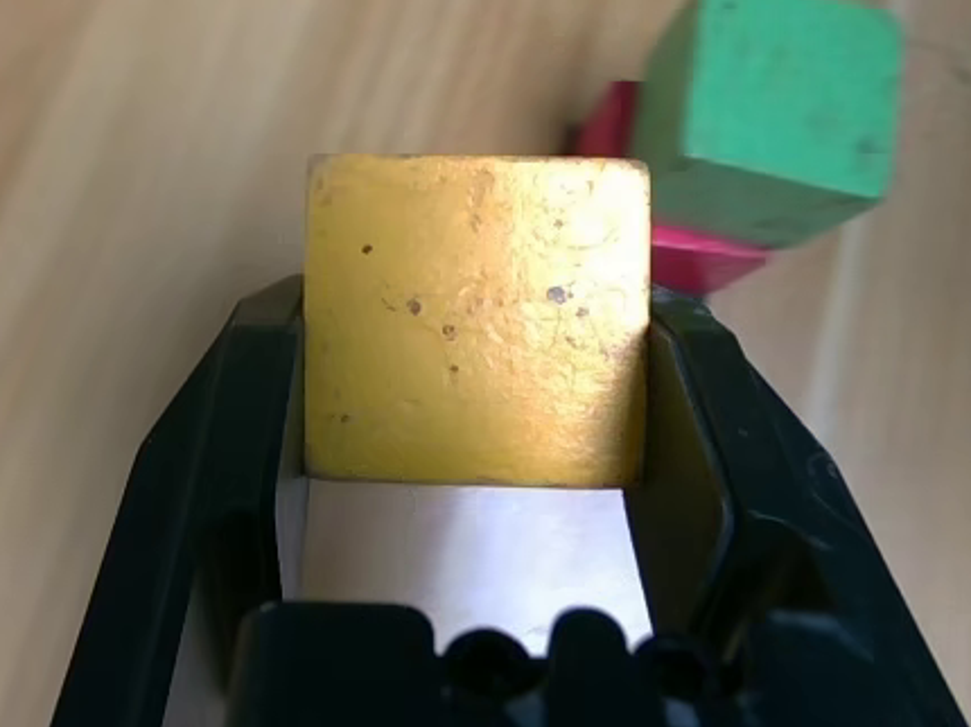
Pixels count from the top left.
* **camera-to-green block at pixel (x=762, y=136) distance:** 6.5 inches.
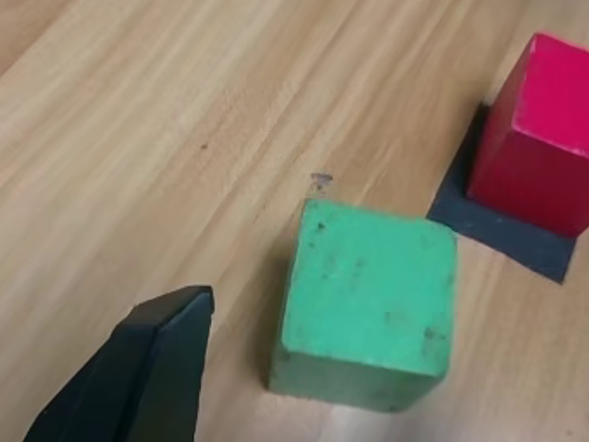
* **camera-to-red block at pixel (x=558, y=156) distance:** 7.6 inches.
